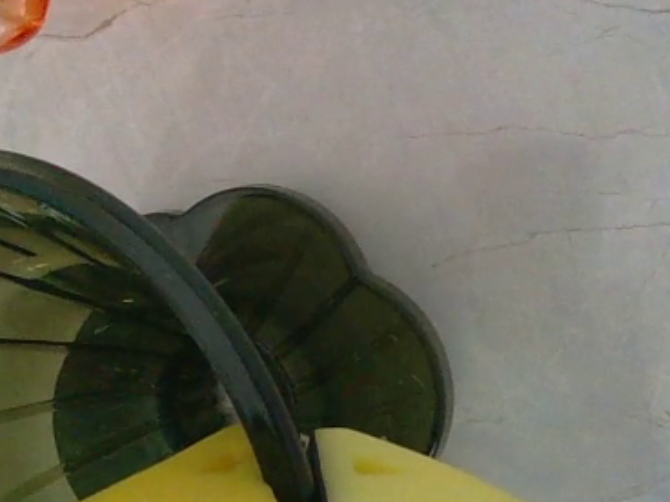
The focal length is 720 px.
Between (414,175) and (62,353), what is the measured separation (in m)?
0.084

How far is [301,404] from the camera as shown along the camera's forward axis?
0.153 meters

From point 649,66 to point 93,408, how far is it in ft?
0.443

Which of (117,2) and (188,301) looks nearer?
(188,301)

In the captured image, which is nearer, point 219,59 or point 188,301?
point 188,301

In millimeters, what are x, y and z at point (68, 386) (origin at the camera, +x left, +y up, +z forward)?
(55, -28, 148)

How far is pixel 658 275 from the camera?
15.0 centimetres

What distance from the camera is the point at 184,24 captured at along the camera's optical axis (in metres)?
0.169

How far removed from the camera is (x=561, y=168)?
0.152 metres

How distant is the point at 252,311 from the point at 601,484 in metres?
0.081

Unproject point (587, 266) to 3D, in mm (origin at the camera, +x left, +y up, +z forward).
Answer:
(-52, -3, 153)

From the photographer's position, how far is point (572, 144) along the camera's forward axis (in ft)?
0.496

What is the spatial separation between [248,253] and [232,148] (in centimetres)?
2.9

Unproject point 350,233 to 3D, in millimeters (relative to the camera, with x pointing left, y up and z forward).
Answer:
(-3, 4, 163)

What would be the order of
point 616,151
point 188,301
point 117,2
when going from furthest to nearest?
point 117,2
point 616,151
point 188,301

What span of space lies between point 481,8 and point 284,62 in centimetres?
4.6

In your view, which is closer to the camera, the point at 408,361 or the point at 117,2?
the point at 408,361

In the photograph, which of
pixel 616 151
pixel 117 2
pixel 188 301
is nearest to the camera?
pixel 188 301

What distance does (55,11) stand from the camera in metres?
0.178

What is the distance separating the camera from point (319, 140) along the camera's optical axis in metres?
0.164

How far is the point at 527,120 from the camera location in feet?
0.501

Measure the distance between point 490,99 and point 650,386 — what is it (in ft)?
0.222

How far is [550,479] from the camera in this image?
0.518 ft
